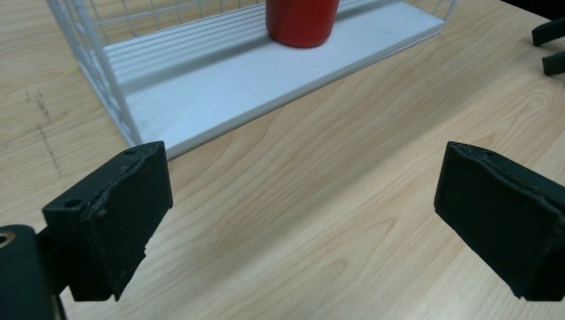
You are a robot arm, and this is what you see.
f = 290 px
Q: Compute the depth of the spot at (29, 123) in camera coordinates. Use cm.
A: ~23.1 centimeters
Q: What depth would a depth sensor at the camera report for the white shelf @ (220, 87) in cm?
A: ~25.4 centimeters
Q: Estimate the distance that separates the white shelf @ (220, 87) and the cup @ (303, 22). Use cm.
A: ~10.3 centimeters
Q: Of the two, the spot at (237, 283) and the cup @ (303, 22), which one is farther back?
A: the cup @ (303, 22)
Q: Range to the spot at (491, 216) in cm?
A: ~7.3 centimeters
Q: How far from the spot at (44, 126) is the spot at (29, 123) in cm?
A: ~1.2 centimeters
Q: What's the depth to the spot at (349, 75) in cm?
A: ~30.7 centimeters
